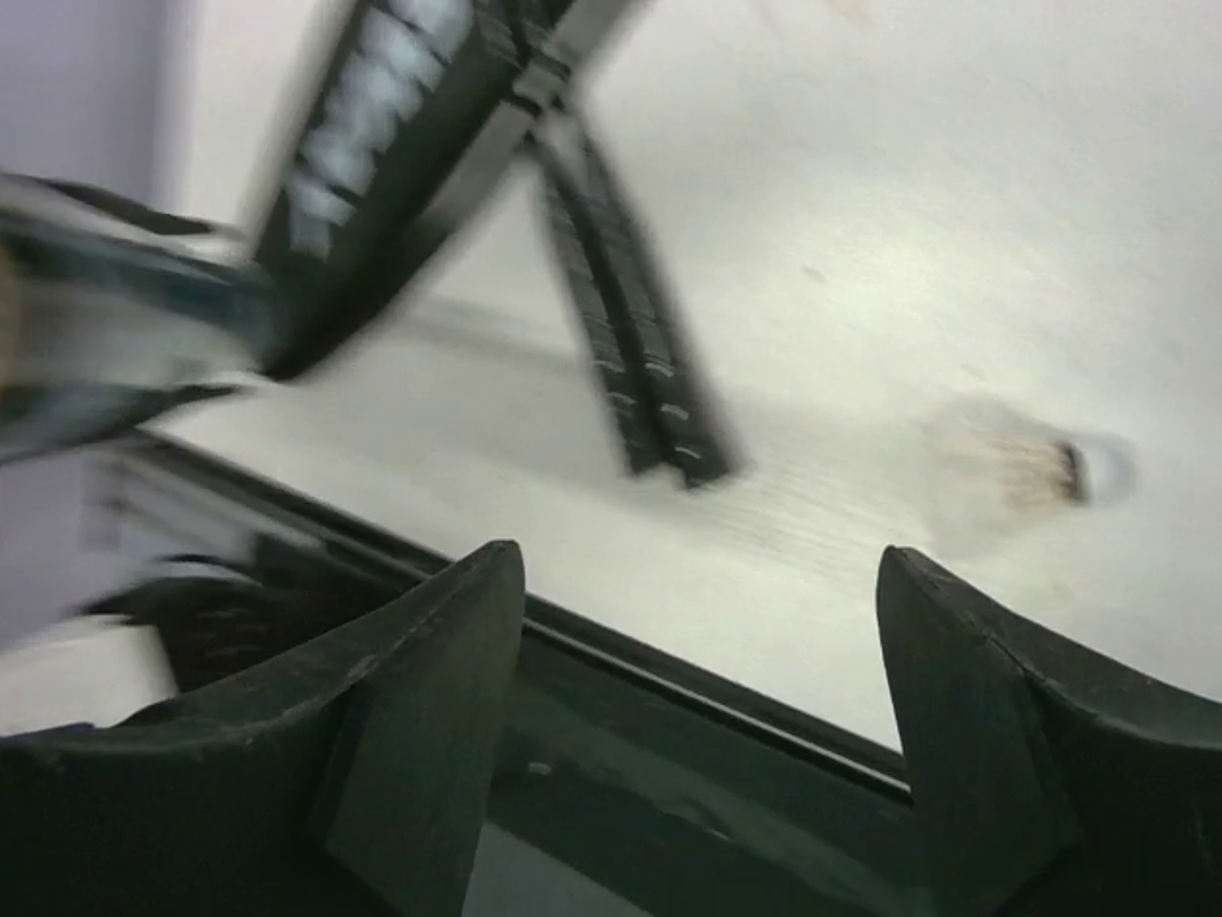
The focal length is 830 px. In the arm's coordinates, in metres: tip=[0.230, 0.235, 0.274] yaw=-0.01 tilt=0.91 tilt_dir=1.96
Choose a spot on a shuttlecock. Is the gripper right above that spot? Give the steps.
Shuttlecock: at (1020, 469)
Spot straight below the gripper: (965, 466)
Gap right in the picture ≈ 0.024 m
Gap up in the picture ≈ 0.000 m
Picture right, in the arm's axes = (cos(yaw), sin(yaw)) = (cos(-0.01), sin(-0.01)) = (1.000, -0.010)
Picture up, in the arm's axes = (-sin(yaw), cos(yaw)) = (0.010, 1.000)
Move = gap right × picture right + gap up × picture up = 0.024 × (1.000, -0.010) + 0.000 × (0.010, 1.000) = (0.024, 0.000) m
Goal = tip + move = (0.230, 0.235) + (0.024, 0.000) = (0.254, 0.235) m
Distance to move = √(0.024² + 0.000²) = 0.024 m
Lined up (within 0.02 m)? 0.024 ≥ 0.02, so no
